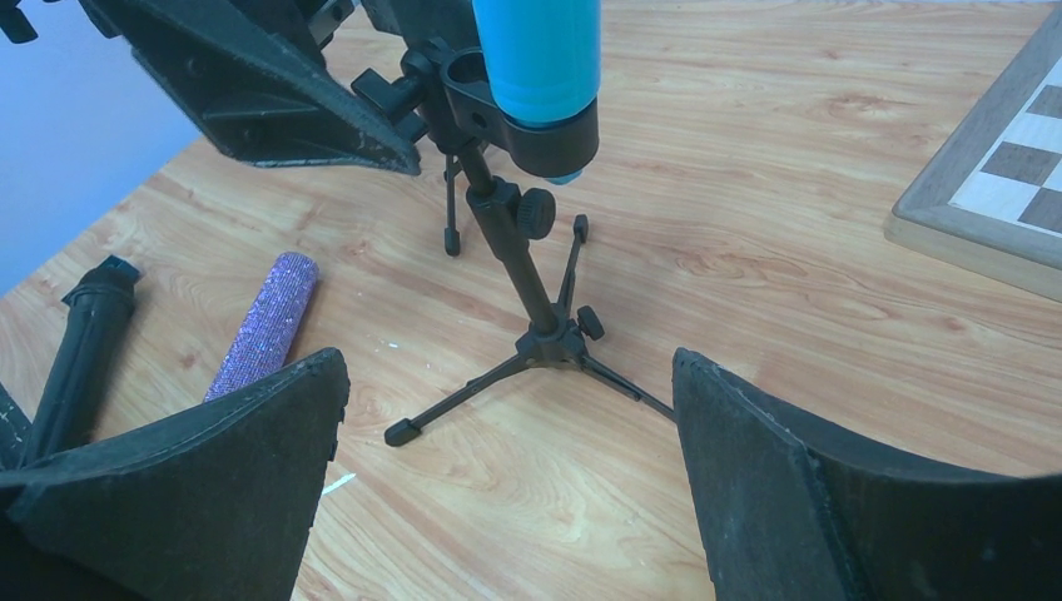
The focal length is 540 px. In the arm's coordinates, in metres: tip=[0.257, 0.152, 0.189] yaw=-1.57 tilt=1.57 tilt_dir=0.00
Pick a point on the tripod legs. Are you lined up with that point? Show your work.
Tripod legs: at (526, 357)
Going straight down, the gripper lands at: (605, 540)
Offset right in the picture ≈ -0.035 m
Offset up in the picture ≈ 0.101 m
Picture right, in the arm's axes = (cos(yaw), sin(yaw)) = (cos(-1.57), sin(-1.57)) = (0.001, -1.000)
Picture up, in the arm's axes = (-sin(yaw), cos(yaw)) = (1.000, 0.001)
Move = offset right * picture right + offset up * picture up = -0.035 * (0.001, -1.000) + 0.101 * (1.000, 0.001) = (0.101, 0.035) m
New position = tip + move = (0.257, 0.152) + (0.101, 0.035) = (0.358, 0.187) m
Length of the move = sqrt(0.101^2 + 0.035^2) = 0.107 m
Lined up (within 0.02 m)? 0.107 >= 0.02, so no
